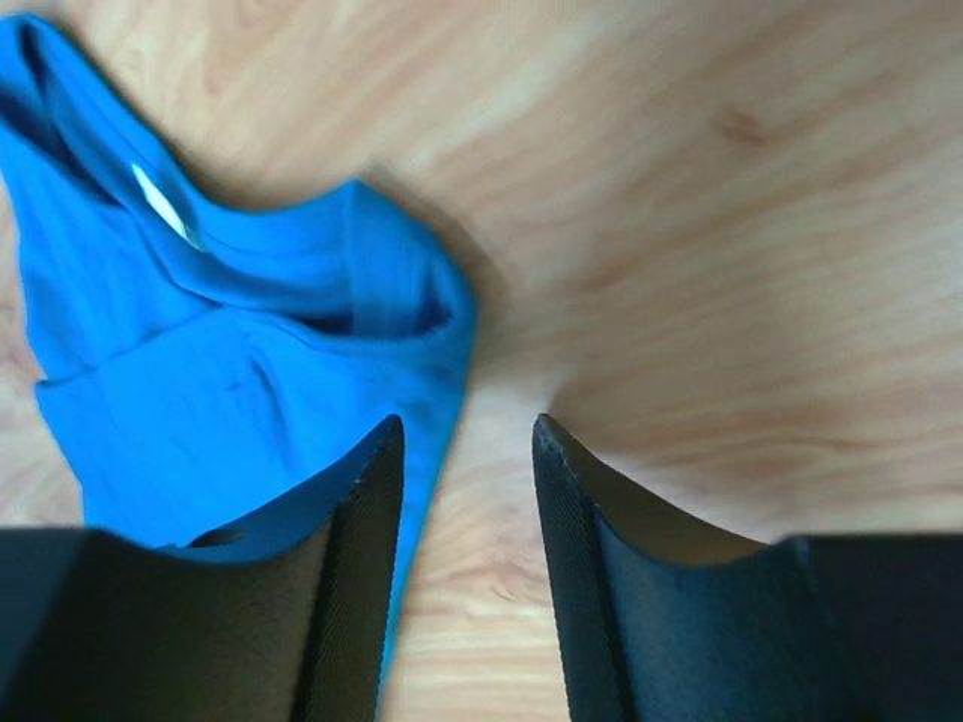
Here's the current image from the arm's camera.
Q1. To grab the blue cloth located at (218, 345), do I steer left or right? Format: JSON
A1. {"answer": "left"}

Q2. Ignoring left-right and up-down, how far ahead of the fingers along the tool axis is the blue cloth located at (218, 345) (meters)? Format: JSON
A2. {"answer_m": 0.060}

